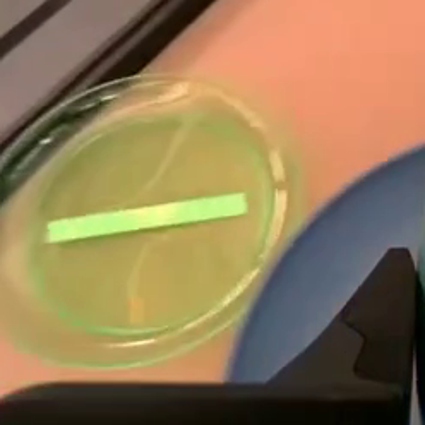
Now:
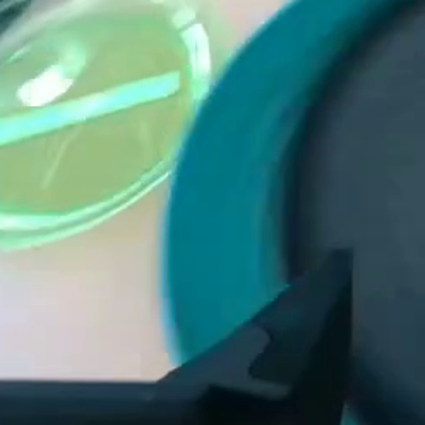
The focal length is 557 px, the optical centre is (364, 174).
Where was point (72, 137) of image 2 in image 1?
[147, 249]
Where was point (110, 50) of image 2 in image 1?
[188, 155]
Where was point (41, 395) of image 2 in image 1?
on the gripper
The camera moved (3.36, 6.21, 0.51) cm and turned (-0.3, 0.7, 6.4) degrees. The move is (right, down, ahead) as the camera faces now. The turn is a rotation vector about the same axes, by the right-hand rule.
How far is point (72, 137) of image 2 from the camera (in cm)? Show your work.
Same point in image 1: (147, 249)
Lens distortion: small
Without the rotation = (147, 249) rotated by (0.3, -0.7, -6.4) degrees = (149, 271)
Disparity in y = 271 − 137 = 134 px
Pixels from centre = 271 − 174 = 97 px
Depth = (focal length × move down − pixels from centre × move ahead) ÷ disparity = (557 × 6.21 − 97 × 0.51) ÷ 134 = (3458.97 − 49.47) ÷ 134 = 3409.5 ÷ 134 = 25.4 cm
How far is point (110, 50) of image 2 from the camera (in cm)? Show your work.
Same point in image 1: (188, 155)
Lens distortion: small
Without the rotation = (188, 155) rotated by (0.3, -0.7, -6.4) degrees = (179, 172)
Disparity in y = 172 − 50 = 122 px
Pixels from centre = 172 − 174 = -2 px
Depth = (focal length × move down − pixels from centre × move ahead) ÷ disparity = (557 × 6.21 − (-2) × 0.51) ÷ 122 = (3458.97 − (-1.02)) ÷ 122 = 3459.99 ÷ 122 = 28.4 cm
